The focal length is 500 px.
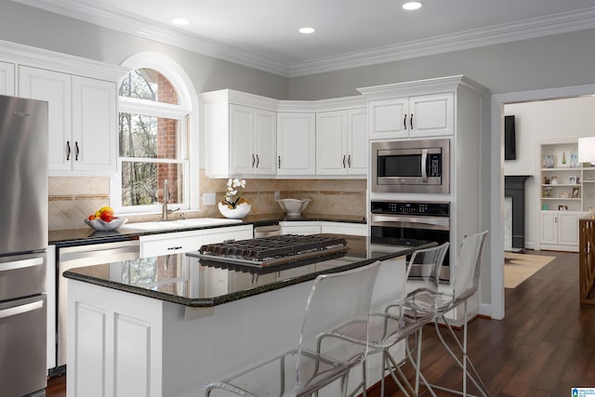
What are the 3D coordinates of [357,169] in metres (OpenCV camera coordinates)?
(0.66, -0.32, 5.54)

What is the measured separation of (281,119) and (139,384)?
428cm

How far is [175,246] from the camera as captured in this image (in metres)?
4.27

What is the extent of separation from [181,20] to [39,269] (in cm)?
263

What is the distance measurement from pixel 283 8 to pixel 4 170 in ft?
8.47

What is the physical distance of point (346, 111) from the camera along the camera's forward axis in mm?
5590

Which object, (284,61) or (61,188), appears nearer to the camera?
(61,188)

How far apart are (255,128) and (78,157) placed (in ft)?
6.94

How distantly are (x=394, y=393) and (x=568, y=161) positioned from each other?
8.16m

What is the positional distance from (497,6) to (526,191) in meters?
6.52

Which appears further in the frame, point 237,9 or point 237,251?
point 237,9

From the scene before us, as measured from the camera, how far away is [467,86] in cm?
465

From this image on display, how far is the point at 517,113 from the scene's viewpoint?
998 cm

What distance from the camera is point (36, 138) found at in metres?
3.14

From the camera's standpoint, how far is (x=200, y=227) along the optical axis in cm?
452

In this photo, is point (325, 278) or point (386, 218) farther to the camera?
point (386, 218)

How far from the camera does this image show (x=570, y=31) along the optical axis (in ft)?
15.0

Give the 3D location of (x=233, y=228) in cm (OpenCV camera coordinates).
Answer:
(-62, 29, 487)

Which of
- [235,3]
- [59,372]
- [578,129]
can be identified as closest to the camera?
[59,372]

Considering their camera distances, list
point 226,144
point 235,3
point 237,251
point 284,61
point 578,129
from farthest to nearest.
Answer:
1. point 578,129
2. point 284,61
3. point 226,144
4. point 235,3
5. point 237,251

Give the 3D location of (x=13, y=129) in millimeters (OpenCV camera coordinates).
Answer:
(-1701, -412, 3012)

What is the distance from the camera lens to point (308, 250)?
261 cm

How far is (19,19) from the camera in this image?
12.7 feet
